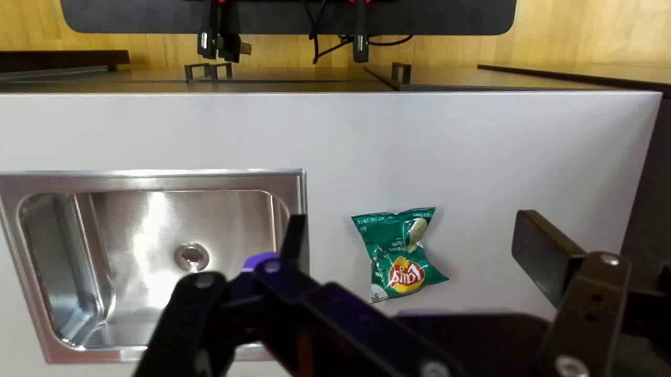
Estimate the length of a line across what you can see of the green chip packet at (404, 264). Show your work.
True span ≈ 13.9 cm
Edges: (393, 213), (411, 293)
Span in the image = √((411 − 393)² + (293 − 213)²) = 82 px
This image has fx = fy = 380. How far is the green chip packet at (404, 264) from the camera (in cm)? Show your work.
Depth = focal length × true span / span in the image = 380 × 13.9 / 82 = 64.4 cm
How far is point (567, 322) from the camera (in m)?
0.083
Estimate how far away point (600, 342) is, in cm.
7.6
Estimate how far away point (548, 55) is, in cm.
139.9
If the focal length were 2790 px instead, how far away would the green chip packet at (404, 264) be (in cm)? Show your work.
Depth = focal length × true span / span in the image = 2790 × 13.9 / 82 = 472.9 cm
